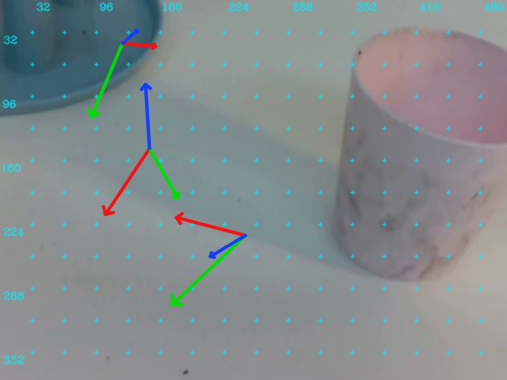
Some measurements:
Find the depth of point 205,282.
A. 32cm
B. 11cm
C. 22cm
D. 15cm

A

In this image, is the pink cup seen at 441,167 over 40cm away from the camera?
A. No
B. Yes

A

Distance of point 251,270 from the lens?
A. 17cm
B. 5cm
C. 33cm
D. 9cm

C

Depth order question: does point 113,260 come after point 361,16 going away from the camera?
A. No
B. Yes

A

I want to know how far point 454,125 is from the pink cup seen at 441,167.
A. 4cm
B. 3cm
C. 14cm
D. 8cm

D

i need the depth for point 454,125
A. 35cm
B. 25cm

A

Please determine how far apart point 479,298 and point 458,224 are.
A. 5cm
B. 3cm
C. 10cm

A

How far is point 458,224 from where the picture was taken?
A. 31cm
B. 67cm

A

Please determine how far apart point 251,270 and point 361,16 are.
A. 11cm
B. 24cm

B

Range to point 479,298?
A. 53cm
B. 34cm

B

